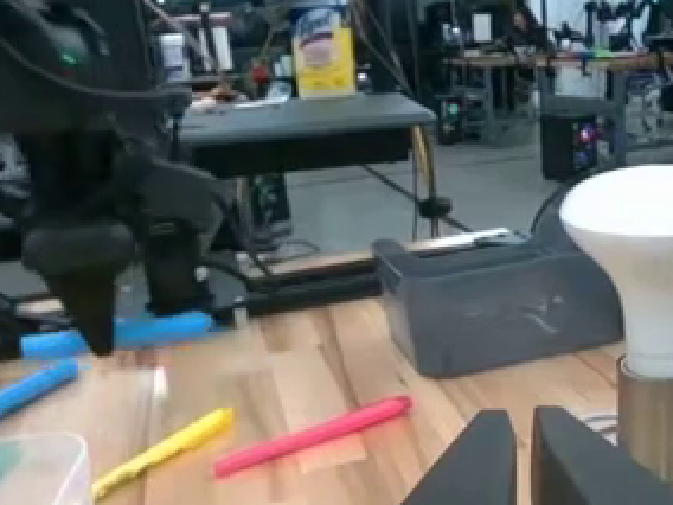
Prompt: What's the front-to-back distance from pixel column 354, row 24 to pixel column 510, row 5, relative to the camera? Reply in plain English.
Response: 3.65 m.

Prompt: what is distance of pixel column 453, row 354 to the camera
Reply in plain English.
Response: Looks like 0.57 m.

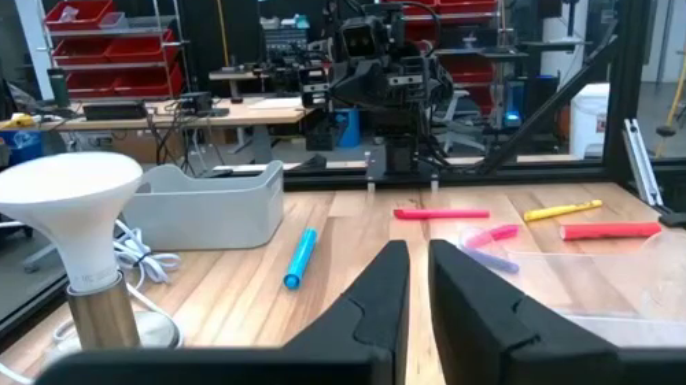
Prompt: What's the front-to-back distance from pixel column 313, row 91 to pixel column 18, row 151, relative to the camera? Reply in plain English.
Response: 2.26 m.

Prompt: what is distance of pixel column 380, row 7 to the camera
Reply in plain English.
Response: Looks like 0.61 m.

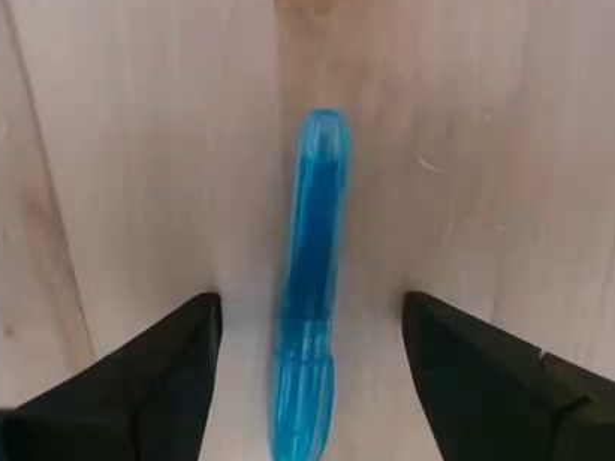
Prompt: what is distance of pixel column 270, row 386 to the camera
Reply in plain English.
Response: Looks like 0.11 m.

